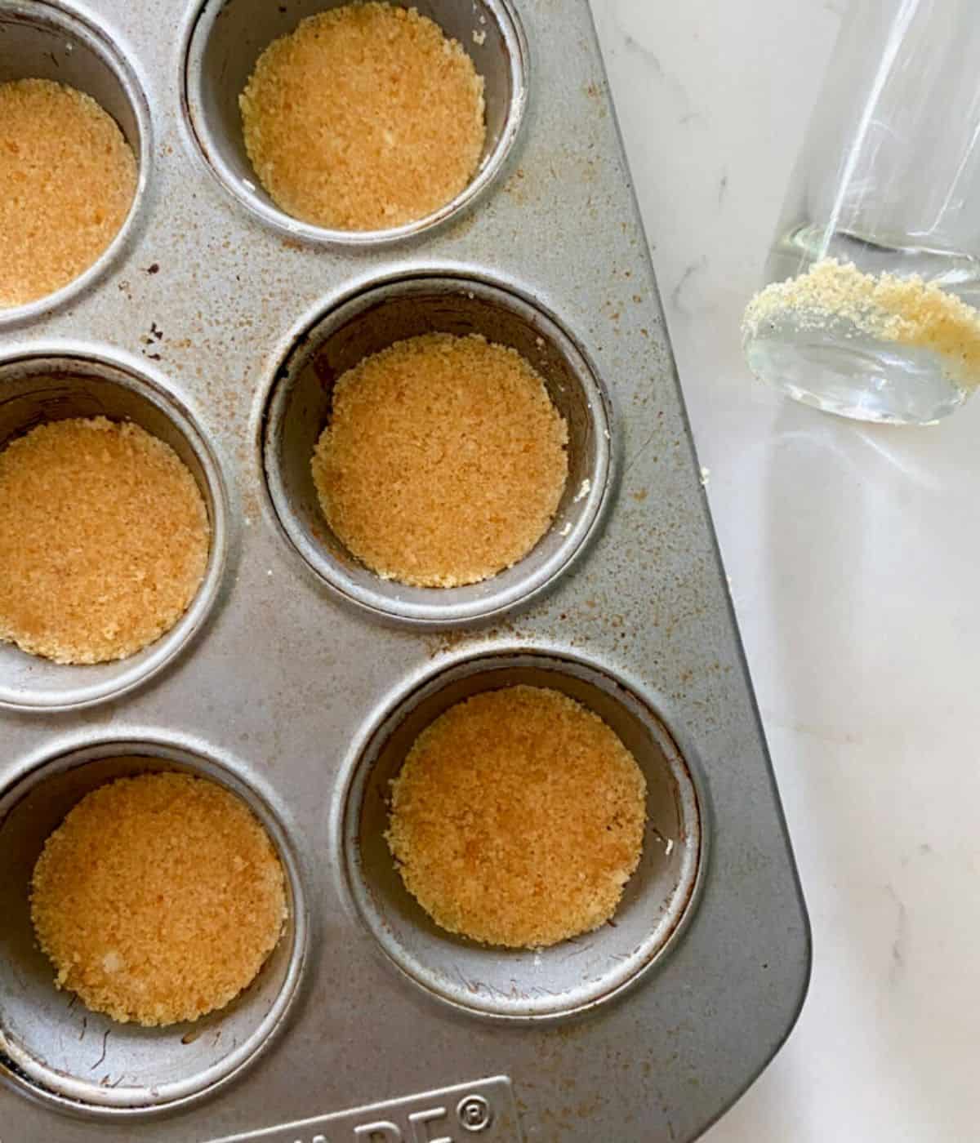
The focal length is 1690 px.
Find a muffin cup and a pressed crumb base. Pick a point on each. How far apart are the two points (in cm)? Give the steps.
Muffin cup: at (565, 960), depth: about 33.9 cm
Pressed crumb base: at (518, 819), depth: about 34.4 cm
Gap across the image: about 2.9 cm
Depth gap = 34.4 - 33.9 = 0.5 cm
Straight-line distance = sqrt(gap across the image^2 + depth gap^2) = sqrt(2.9^2 + 0.5^2) = 2.9 cm
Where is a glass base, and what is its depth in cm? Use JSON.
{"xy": [854, 375], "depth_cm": 34.0}
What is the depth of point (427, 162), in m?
0.350
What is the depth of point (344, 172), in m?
0.350
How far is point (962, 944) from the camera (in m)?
0.363
